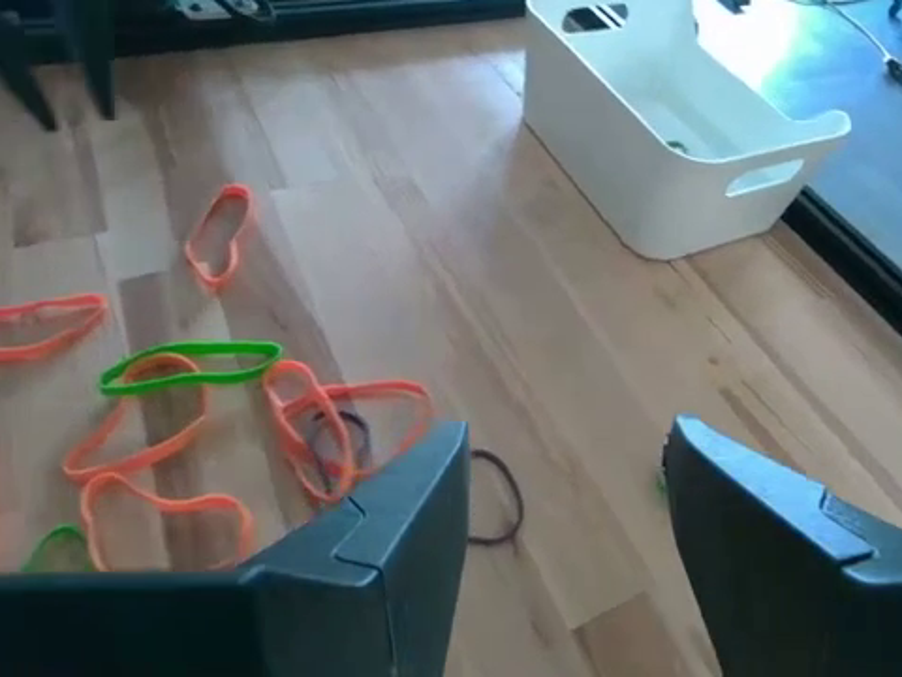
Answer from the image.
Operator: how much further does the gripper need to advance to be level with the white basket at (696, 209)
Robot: 25.5 cm.
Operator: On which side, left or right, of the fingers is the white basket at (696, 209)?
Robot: Right.
